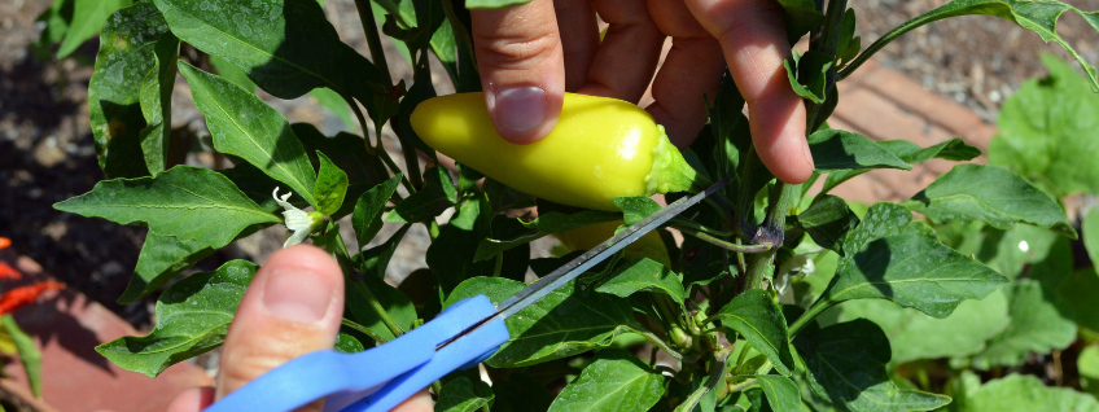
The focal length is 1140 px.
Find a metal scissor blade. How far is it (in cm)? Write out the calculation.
Location: (589, 261)
Opposite edges: (436, 349), (723, 180)
Size in the image = sqrt((723 - 436)**2 + (349 - 180)**2) = 333 px
Real size ~ 8.7 cm
Depth = focal length * real size / size in the image = 1140 * 8.7 / 333 = 29.8 cm
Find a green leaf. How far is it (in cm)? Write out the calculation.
Location: (175, 205)
Opposite edges: (53, 205), (279, 220)
Size in the image = sqrt((279 - 53)**2 + (220 - 205)**2) = 226 px
Real size ~ 5.8 cm
Depth = focal length * real size / size in the image = 1140 * 5.8 / 226 = 29.3 cm
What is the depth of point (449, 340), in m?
0.286
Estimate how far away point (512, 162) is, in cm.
30.2
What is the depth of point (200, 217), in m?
0.293
